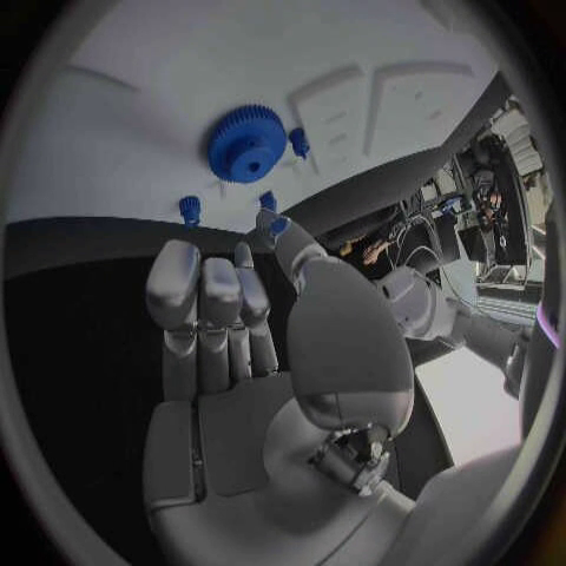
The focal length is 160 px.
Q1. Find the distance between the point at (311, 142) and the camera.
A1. It's 4.6 in away.

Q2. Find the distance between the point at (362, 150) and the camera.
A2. It's 5.7 in away.

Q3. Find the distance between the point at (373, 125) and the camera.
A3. It's 4.2 in away.

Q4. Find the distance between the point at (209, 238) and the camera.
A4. It's 11.0 in away.

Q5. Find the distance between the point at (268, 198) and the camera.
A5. It's 7.4 in away.

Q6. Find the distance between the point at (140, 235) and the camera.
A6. It's 6.3 in away.

